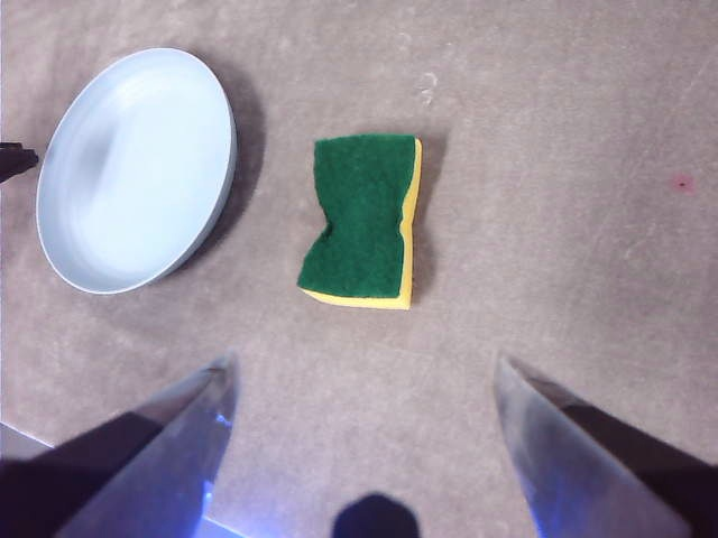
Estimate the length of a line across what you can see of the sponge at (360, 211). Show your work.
Real size ≈ 10.4 cm
Edge pixels: (353, 306), (366, 134)
Apparent size = √((366 - 353)² + (306 - 134)²) = 172 px
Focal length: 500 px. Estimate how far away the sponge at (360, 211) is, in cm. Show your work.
Depth = focal length · real size / apparent size = 500 · 10.4 / 172 = 30.2 cm
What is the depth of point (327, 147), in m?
0.316
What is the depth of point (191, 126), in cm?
40.7
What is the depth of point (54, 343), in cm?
43.0
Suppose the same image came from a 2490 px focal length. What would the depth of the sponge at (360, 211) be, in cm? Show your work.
Depth = focal length · real size / apparent size = 2490 · 10.4 / 172 = 150.6 cm
